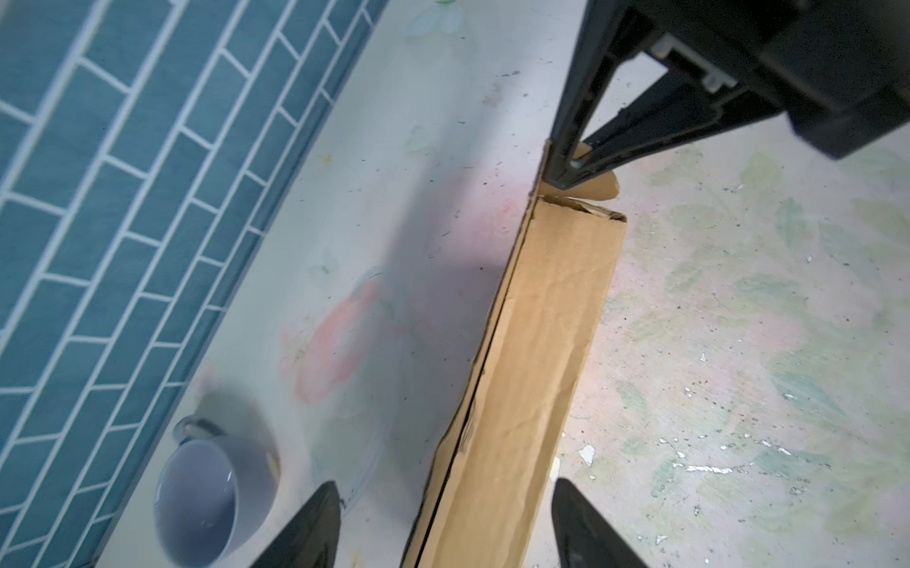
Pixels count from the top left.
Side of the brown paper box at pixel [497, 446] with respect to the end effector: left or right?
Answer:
Should be right.
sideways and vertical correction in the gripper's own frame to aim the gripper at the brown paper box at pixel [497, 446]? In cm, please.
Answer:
It's 2.8 centimeters right and 5.1 centimeters down.
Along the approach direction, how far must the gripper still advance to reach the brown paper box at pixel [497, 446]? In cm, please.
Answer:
5.6 centimeters.
